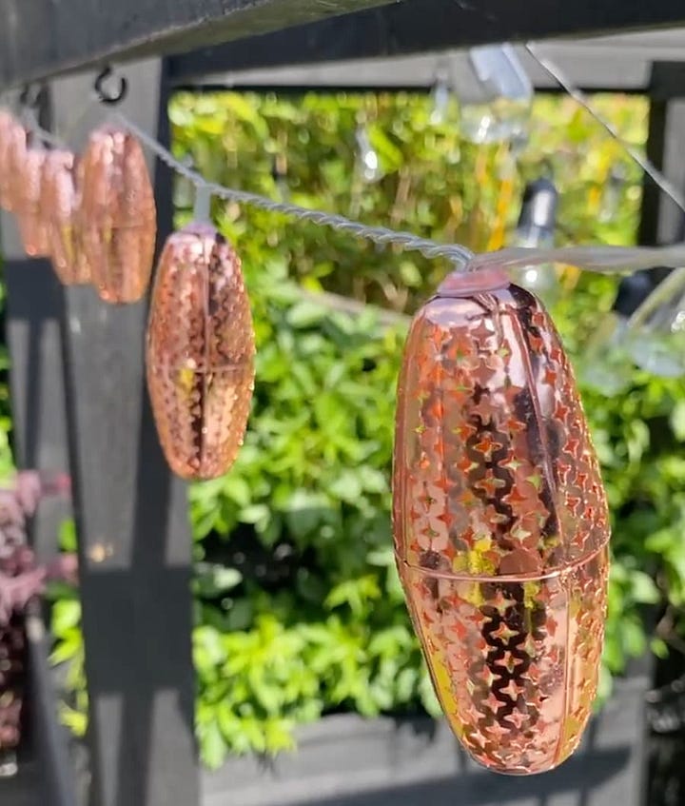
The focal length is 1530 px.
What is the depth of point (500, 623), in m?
0.27
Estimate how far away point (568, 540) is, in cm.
26.7
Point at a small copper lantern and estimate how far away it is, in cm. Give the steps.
Position in the image: (499, 522)
Endpoints: (473, 275), (526, 770)
Apparent size = √((526 − 473)² + (770 − 275)²) = 498 px
True size ≈ 8.7 cm
Distance = focal length × true size / apparent size = 1530 × 8.7 / 498 = 26.7 cm
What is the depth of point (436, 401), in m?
0.27
